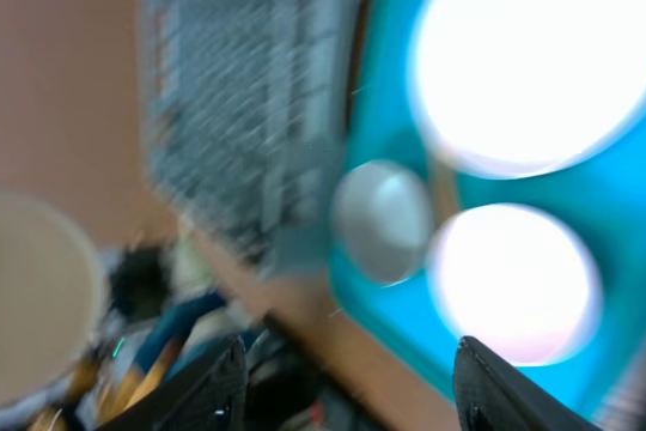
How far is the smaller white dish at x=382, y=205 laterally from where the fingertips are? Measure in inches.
1.3 inches right, more or less.

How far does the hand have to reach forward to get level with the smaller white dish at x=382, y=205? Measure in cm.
30.8 centimeters ahead.

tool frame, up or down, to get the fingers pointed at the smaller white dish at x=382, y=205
Go down.

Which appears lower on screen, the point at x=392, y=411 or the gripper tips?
The point at x=392, y=411 is lower in the picture.

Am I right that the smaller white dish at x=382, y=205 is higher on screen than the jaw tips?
Yes.

